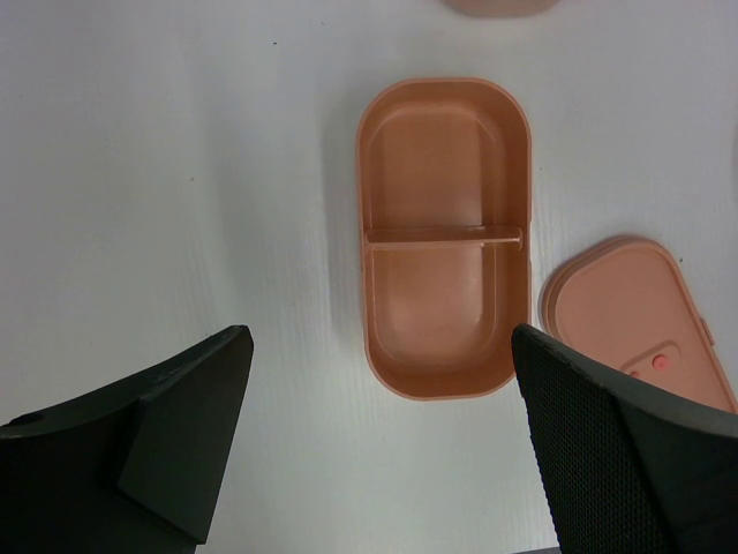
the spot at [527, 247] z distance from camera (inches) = 10.9
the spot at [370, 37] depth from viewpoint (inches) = 11.3
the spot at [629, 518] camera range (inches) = 3.1
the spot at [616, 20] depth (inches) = 11.6
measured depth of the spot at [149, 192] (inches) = 11.4
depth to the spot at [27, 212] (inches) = 11.3
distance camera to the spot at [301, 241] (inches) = 11.8
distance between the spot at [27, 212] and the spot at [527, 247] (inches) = 12.5
